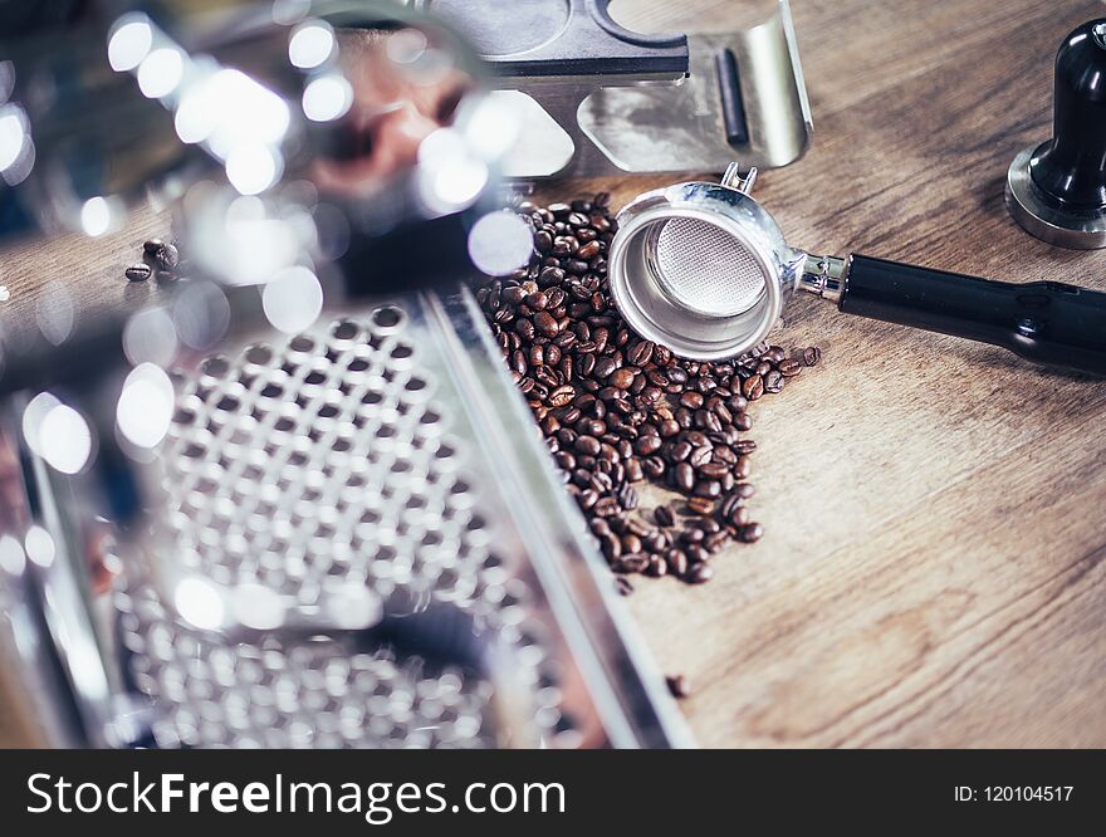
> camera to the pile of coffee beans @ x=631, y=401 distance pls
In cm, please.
Looks like 71.5 cm.
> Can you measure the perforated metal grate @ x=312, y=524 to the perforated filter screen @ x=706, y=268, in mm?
About 186 mm apart.
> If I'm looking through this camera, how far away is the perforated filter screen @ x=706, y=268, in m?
The camera is 0.705 m from the perforated filter screen @ x=706, y=268.
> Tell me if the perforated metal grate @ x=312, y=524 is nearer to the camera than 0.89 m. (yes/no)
Yes
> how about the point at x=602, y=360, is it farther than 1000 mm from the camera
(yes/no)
No
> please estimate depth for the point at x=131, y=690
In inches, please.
It's about 24.0 in away.
